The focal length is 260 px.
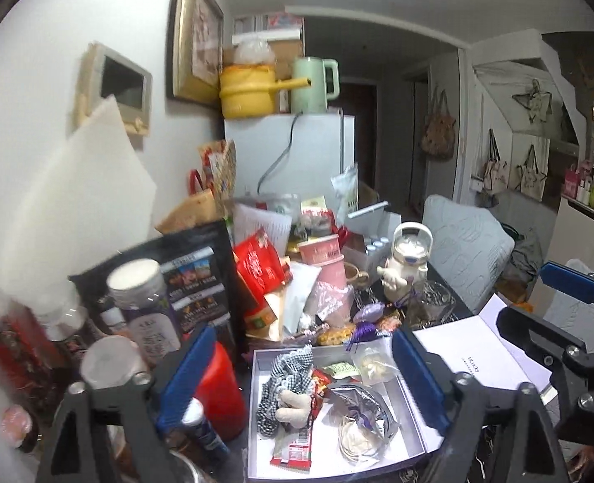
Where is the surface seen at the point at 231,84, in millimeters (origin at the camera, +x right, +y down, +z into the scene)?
(-244, -585, 794)

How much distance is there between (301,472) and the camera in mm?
234

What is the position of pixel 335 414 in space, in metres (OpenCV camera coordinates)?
(0.058, 0.265, 0.323)

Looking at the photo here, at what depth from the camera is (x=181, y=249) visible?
30.6cm

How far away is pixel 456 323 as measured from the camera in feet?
1.306

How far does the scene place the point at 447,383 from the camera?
6.8 cm

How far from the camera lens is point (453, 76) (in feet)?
4.779

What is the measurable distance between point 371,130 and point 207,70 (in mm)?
3351

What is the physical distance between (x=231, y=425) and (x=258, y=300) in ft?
0.649

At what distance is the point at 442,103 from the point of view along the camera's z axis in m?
1.782

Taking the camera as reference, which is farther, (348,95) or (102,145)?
(348,95)

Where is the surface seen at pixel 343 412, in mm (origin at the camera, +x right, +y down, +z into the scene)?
(71, 263, 322)

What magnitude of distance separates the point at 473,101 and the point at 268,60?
165.7cm

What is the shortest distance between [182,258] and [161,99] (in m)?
0.496

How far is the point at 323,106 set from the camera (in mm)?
911

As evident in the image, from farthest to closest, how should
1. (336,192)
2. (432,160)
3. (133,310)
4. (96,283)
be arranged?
(432,160) > (336,192) > (96,283) > (133,310)

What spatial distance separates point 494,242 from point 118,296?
771 mm

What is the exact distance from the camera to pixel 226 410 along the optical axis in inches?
10.42

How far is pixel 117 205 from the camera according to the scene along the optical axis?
35.5 centimetres

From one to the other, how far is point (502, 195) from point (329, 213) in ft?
6.485

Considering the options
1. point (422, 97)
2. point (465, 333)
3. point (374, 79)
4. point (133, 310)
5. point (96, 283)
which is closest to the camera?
point (133, 310)

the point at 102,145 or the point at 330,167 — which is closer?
the point at 102,145

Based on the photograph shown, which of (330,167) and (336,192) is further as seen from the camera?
(330,167)
